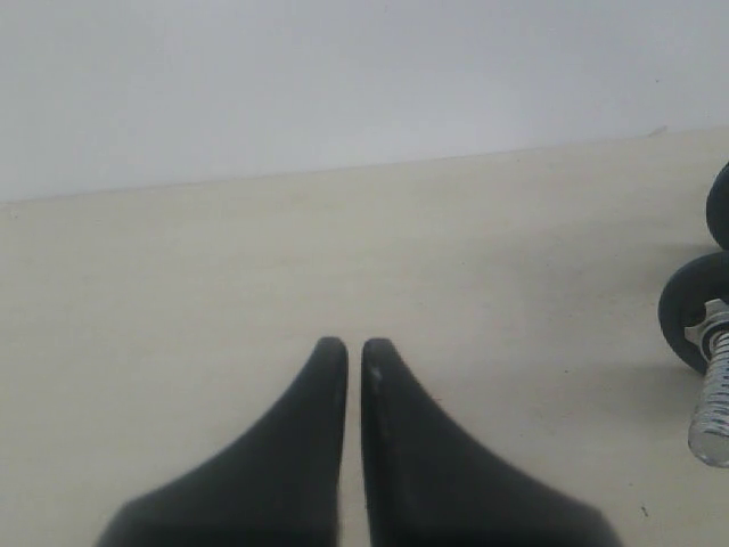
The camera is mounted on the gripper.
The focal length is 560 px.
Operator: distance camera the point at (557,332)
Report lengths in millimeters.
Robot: About 397 millimeters
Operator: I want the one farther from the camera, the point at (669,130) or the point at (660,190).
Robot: The point at (669,130)
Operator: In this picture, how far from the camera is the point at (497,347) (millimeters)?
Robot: About 390 millimeters
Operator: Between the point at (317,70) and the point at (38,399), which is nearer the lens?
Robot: The point at (38,399)
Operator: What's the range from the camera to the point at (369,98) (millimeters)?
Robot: About 630 millimeters
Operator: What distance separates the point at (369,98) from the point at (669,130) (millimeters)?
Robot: About 360 millimeters
